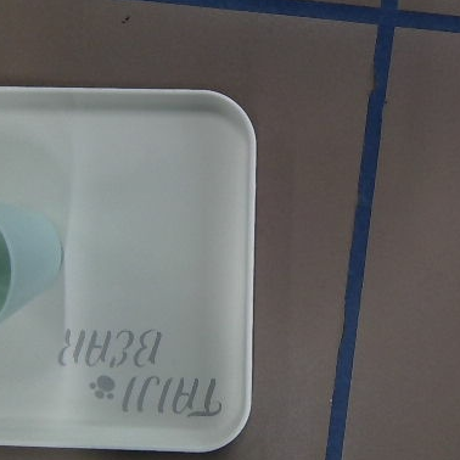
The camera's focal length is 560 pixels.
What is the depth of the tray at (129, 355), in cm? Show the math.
True size ≈ 22.4 cm
Edges: (66, 446), (72, 88)
Apparent size = √((72 − 66)² + (446 − 88)²) = 358 px
Distance = focal length × true size / apparent size = 560 × 22.4 / 358 = 35.0 cm
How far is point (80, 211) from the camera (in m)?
0.352
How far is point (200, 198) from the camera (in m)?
0.349
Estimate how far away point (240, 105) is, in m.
0.346
